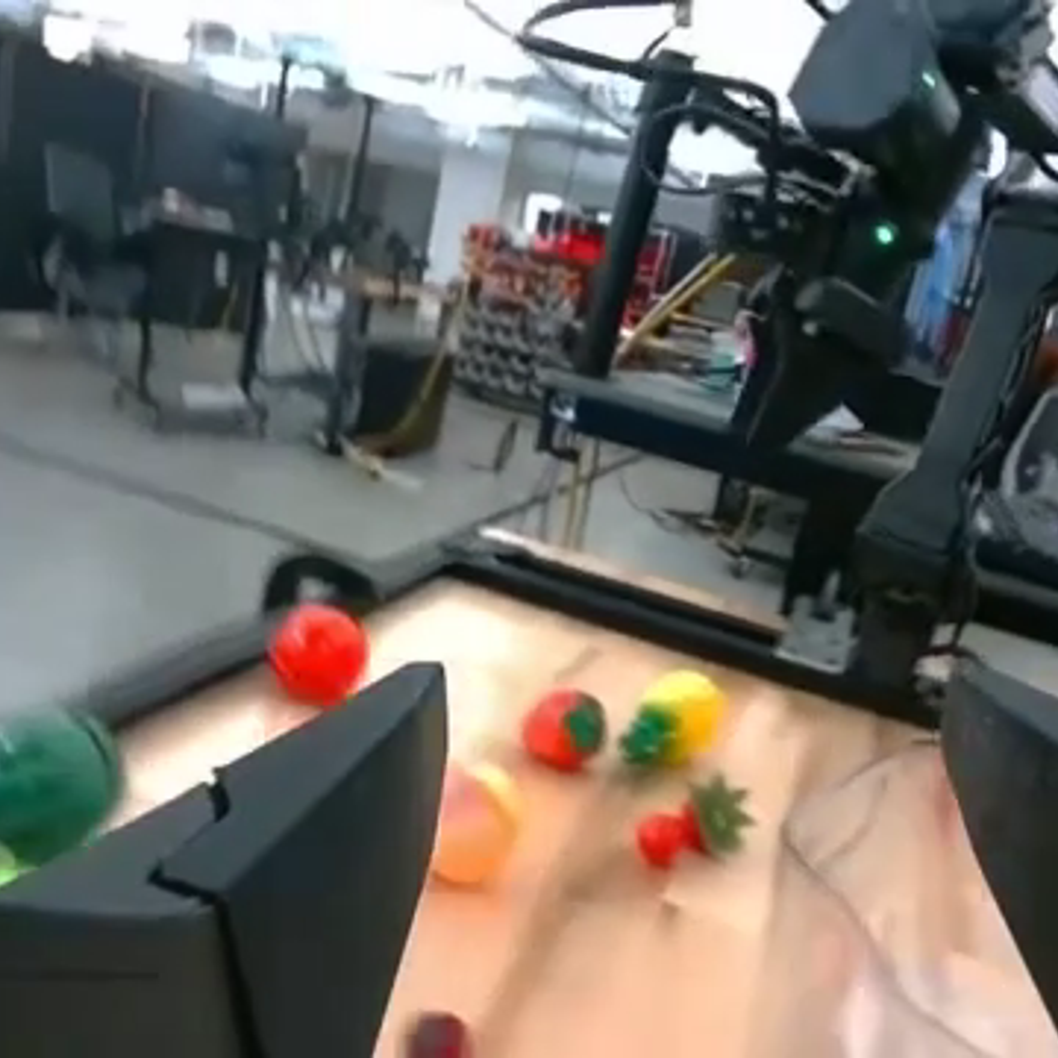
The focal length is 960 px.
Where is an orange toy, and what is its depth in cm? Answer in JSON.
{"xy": [477, 824], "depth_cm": 37.9}
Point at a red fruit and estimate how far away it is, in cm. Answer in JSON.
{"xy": [321, 648], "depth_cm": 49.5}
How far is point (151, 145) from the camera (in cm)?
414.1
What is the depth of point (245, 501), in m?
3.13
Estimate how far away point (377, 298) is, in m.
4.24
